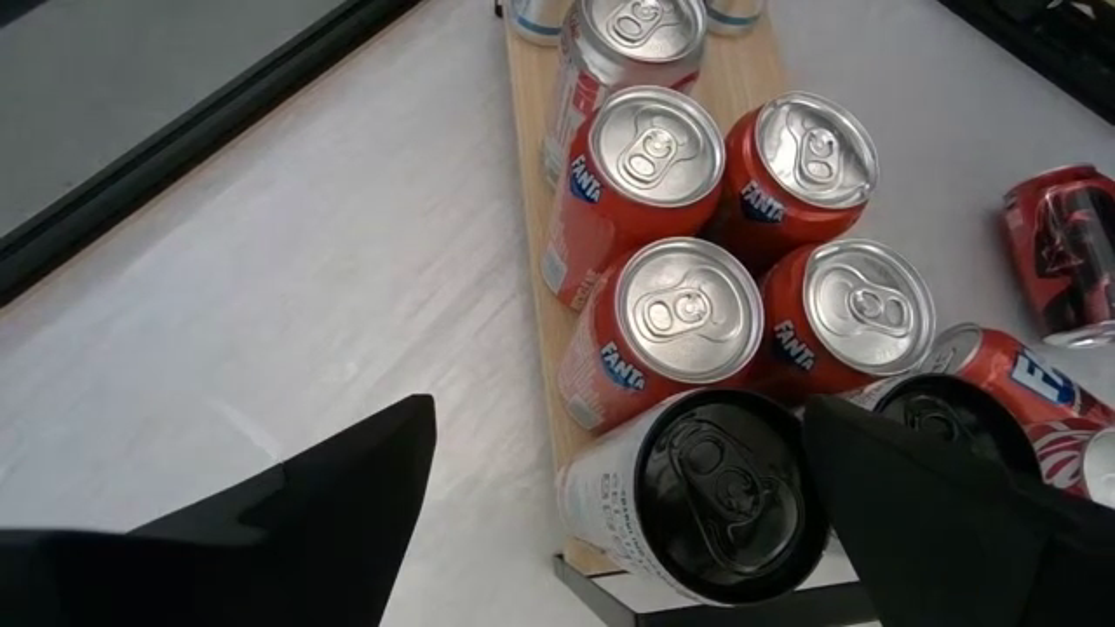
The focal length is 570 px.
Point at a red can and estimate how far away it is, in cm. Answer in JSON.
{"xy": [640, 185], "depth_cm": 21.0}
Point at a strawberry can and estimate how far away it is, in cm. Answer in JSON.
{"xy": [668, 333], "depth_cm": 19.3}
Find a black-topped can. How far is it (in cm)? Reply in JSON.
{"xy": [687, 495], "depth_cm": 14.6}
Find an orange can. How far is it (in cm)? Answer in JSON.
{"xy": [849, 330], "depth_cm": 20.2}
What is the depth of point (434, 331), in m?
0.35
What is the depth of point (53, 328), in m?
0.32
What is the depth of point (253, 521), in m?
0.06
